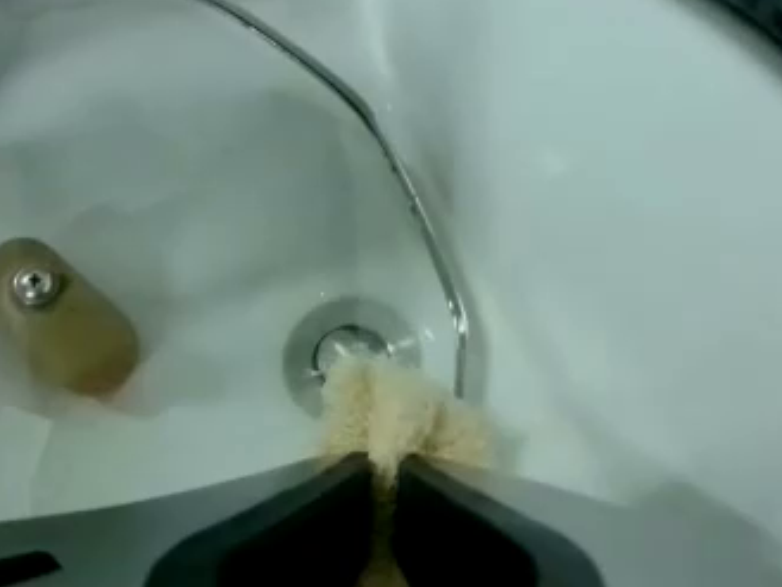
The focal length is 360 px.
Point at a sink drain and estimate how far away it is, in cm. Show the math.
Location: (343, 329)
Edge pixels: (284, 376), (402, 320)
Apparent size = √((402 - 284)² + (376 - 320)²) = 131 px
Real size ≈ 5.6 cm
Depth = focal length × real size / apparent size = 360 × 5.6 / 131 = 15.4 cm
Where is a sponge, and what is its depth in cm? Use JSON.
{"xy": [386, 412], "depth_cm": 10.6}
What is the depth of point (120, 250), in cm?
14.7
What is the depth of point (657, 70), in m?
0.070
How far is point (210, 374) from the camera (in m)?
0.143
